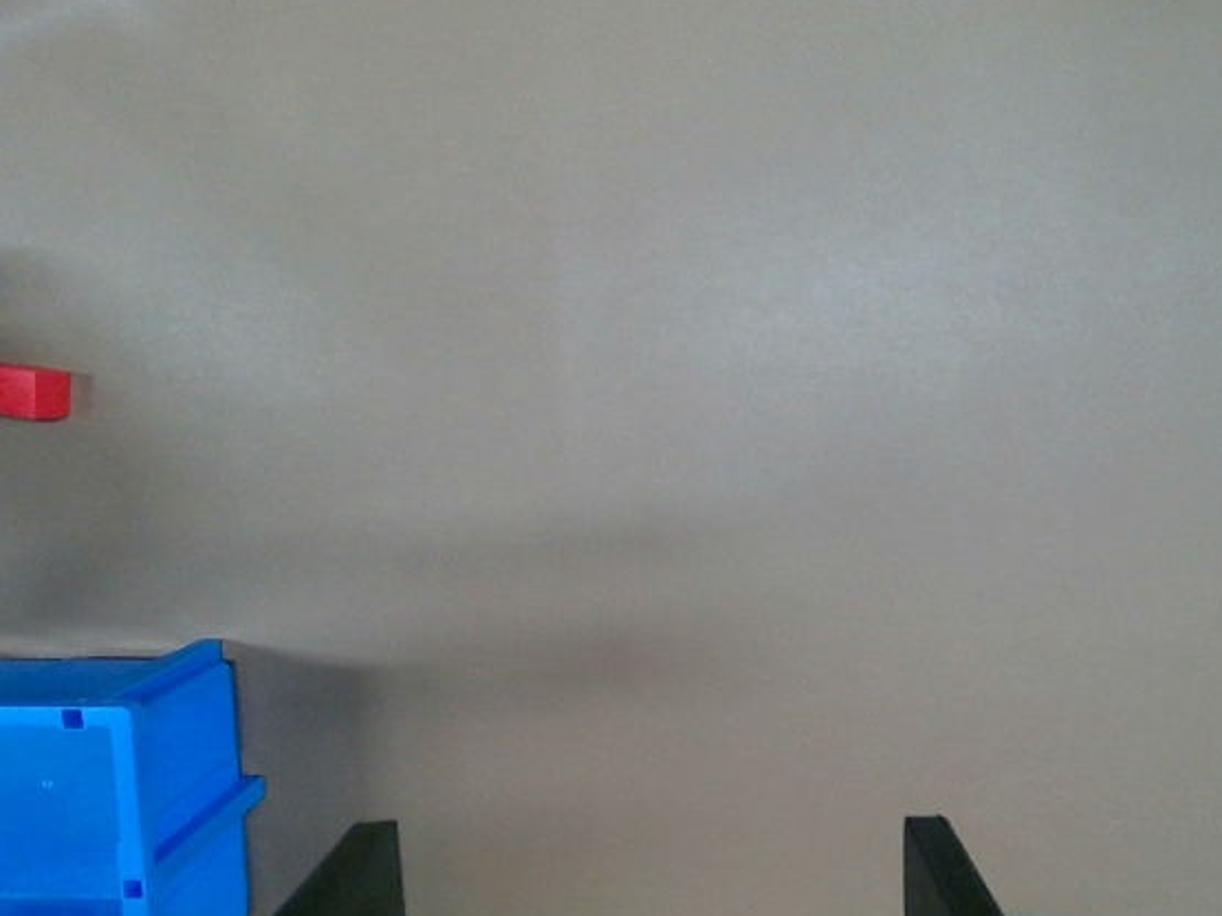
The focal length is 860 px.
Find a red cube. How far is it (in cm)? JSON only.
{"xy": [34, 390], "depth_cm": 61.8}
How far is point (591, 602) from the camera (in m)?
0.673
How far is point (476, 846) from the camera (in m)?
0.706
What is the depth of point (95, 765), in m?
0.675
